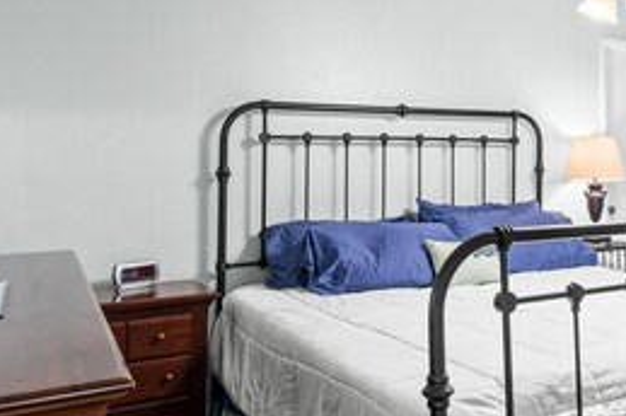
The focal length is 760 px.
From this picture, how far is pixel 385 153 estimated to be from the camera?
415 cm

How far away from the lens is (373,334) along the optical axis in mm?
2608

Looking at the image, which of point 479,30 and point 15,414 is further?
point 479,30

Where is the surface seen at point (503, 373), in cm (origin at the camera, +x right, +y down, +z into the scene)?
(51, 44, 198)

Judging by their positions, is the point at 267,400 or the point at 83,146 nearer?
the point at 267,400

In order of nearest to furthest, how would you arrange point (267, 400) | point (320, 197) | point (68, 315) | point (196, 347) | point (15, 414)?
1. point (15, 414)
2. point (68, 315)
3. point (267, 400)
4. point (196, 347)
5. point (320, 197)

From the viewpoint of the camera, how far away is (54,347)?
144cm

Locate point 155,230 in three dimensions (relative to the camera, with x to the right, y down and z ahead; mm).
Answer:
(-689, 96, 3813)

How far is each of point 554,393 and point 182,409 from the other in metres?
1.87

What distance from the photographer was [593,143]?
14.3ft

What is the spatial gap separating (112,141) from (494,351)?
2.17 m

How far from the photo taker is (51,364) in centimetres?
132

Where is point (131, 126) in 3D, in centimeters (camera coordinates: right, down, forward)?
(-79, -38, 376)

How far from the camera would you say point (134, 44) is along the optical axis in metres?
3.75

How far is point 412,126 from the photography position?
13.8ft

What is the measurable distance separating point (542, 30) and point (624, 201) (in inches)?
51.0

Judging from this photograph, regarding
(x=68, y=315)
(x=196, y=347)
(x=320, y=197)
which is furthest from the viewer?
(x=320, y=197)

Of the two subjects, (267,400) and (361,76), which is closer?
(267,400)

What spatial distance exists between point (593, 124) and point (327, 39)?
73.1 inches

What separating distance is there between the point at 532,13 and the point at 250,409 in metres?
2.93

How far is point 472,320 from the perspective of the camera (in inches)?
108

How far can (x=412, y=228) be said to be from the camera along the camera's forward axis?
12.0 feet

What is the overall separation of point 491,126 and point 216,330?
6.36 ft
